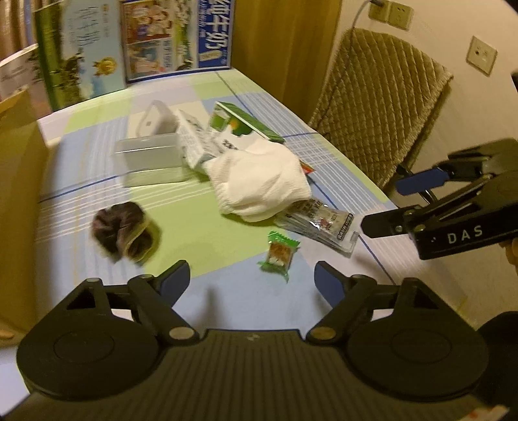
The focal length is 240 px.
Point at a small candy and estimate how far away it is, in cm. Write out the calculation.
Location: (283, 247)
Endpoints: (273, 271), (285, 236)
Size in the image = √((285 − 273)² + (271 − 236)²) = 37 px
True size ≈ 3.6 cm
Depth = focal length × true size ÷ size in the image = 240 × 3.6 ÷ 37 = 23.4 cm
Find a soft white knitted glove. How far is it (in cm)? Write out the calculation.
Location: (256, 181)
Endpoints: (216, 196), (300, 164)
Size in the image = √((300 − 216)² + (196 − 164)²) = 90 px
True size ≈ 9.7 cm
Depth = focal length × true size ÷ size in the image = 240 × 9.7 ÷ 90 = 25.9 cm
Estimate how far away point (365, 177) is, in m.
0.336
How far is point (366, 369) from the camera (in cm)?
4.2
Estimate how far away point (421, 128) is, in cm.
55.8
